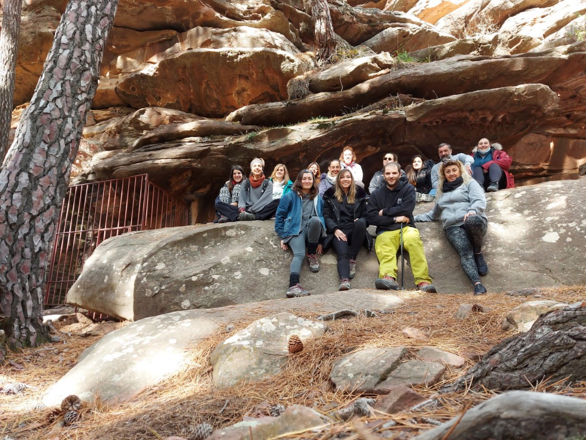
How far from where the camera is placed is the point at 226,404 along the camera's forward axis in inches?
83.8

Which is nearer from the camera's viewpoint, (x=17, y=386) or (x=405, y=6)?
(x=17, y=386)

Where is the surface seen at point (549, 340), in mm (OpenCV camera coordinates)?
(1027, 482, 1594)

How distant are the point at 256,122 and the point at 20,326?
6.77 meters

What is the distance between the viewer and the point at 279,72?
33.2 ft

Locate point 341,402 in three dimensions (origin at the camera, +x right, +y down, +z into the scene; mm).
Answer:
(231, 861, 1881)

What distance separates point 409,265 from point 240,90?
7.21m

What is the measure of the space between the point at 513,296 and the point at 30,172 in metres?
5.20

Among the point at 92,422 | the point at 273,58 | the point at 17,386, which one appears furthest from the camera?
the point at 273,58

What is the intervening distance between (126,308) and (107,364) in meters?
2.56

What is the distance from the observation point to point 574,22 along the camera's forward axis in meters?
10.9

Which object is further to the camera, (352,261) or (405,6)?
(405,6)

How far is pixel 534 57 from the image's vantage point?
848 cm

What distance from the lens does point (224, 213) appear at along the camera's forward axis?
7.32m

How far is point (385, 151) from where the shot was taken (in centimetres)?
891

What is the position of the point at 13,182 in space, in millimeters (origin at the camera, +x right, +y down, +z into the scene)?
(-2909, -390, 4152)

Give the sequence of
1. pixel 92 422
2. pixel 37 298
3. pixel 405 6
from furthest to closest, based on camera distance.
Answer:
pixel 405 6
pixel 37 298
pixel 92 422

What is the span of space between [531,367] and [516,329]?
1.12 m

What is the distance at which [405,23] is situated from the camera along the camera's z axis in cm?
1355

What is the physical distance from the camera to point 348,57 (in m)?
10.3

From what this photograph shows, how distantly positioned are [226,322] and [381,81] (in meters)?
7.00

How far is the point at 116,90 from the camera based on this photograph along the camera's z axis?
11531 mm

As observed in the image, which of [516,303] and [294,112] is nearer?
[516,303]
